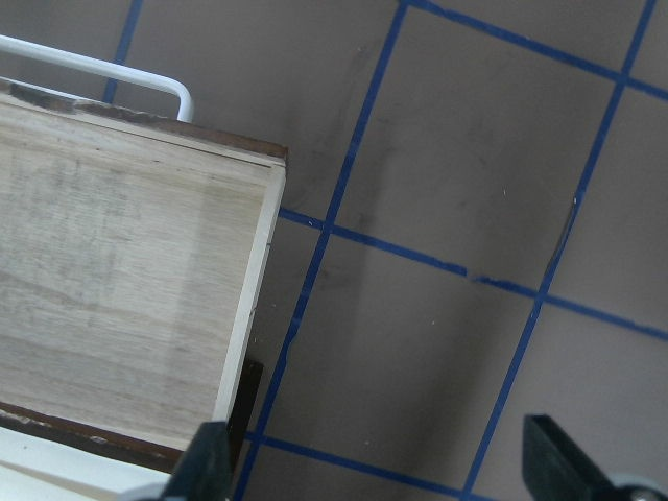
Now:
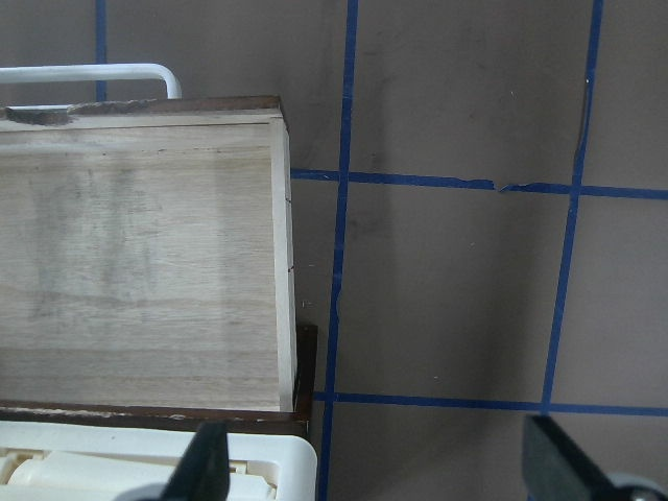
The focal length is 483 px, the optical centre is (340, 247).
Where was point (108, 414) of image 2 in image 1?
[26, 420]
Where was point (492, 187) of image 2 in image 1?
[464, 274]
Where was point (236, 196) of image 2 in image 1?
[218, 226]
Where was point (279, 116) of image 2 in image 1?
[282, 165]
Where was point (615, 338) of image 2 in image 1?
hidden
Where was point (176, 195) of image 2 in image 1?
[159, 209]
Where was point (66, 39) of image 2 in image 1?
[91, 21]
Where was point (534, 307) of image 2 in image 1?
[477, 398]
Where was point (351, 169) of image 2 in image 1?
[336, 222]
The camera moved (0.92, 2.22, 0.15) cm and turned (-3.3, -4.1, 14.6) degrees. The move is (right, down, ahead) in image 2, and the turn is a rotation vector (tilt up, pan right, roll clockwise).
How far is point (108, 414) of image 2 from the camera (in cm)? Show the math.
In image 1: (26, 420)
Lens distortion: small
Corrected for the turn = (26, 420) rotated by (3.3, 4.1, -14.6) degrees = (125, 448)
Disparity in y = 448 - 414 = 34 px
Pixels from centre = 448 - 247 = 201 px
Depth = (focal length * move down - pixels from centre * move ahead) / disparity = (483 * 2.22 - 201 * 0.15) / 34 = (1072.26 - 30.15) / 34 = 1042.11 / 34 = 30.7 cm
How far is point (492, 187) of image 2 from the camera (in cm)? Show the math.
In image 1: (464, 274)
Lens distortion: small
Corrected for the turn = (464, 274) rotated by (3.3, 4.1, -14.6) degrees = (501, 209)
Disparity in y = 209 - 187 = 22 px
Pixels from centre = 209 - 247 = -38 px
Depth = (focal length * move down - pixels from centre * move ahead) / disparity = (483 * 2.22 - (-38) * 0.15) / 22 = (1072.26 - (-5.7)) / 22 = 1077.96 / 22 = 49.0 cm
